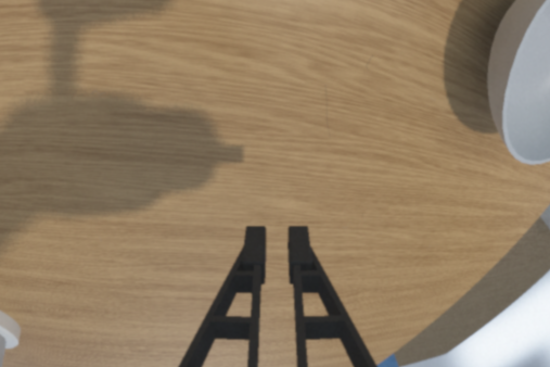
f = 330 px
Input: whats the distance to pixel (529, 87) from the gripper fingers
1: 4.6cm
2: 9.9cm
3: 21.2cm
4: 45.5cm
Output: 3
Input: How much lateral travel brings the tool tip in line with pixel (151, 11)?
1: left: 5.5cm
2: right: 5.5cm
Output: 1
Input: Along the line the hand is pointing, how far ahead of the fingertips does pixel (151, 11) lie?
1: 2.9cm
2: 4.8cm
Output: 2
